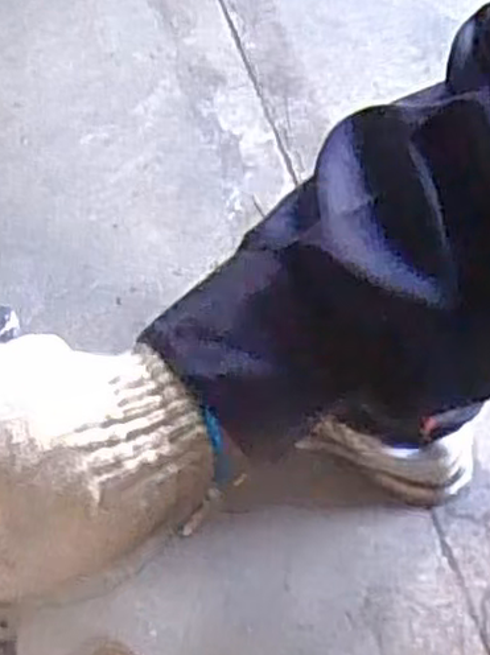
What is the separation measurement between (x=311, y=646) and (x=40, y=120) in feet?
2.183

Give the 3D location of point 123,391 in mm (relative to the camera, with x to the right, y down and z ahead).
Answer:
(-37, 19, 260)

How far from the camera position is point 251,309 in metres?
0.270

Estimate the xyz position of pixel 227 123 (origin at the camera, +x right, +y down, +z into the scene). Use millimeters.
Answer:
(-21, -247, 1036)

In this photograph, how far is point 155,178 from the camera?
3.243ft

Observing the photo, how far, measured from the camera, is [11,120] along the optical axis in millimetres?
1034

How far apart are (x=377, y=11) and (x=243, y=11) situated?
6.99 inches

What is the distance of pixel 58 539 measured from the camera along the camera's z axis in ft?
0.809

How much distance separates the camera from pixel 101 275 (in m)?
0.931

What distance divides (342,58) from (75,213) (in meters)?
0.403

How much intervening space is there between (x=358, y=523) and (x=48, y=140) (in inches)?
22.20

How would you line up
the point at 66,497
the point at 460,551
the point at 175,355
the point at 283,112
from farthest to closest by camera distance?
the point at 283,112, the point at 460,551, the point at 175,355, the point at 66,497

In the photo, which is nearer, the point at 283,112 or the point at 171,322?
the point at 171,322

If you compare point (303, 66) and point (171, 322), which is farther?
point (303, 66)

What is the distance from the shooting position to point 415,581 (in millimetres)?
785

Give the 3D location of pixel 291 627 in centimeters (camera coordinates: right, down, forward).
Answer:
(3.6, 25.1, 76.4)

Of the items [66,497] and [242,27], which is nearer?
[66,497]

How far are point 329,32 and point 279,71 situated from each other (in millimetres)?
102

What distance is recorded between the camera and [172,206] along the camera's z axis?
970 mm

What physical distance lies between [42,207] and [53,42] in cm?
28.6

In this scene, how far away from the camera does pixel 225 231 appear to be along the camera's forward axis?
959 millimetres

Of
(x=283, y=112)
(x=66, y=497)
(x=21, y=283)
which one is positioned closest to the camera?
(x=66, y=497)

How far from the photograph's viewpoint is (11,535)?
0.242 m
